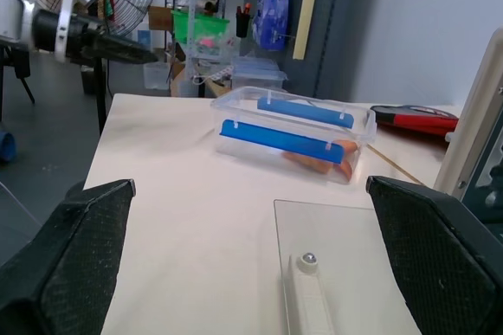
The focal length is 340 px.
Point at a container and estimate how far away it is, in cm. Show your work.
Pixel: (311, 138)
Opposite edges: (215, 120), (363, 146)
Apparent span = √((363 − 215)² + (146 − 120)²) = 150 px
True span ≈ 17.9 cm
Distance from the camera = focal length × true span / apparent span = 340 × 17.9 / 150 = 40.6 cm
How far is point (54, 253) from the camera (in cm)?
6.1
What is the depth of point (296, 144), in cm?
39.9
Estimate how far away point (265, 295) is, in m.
0.241
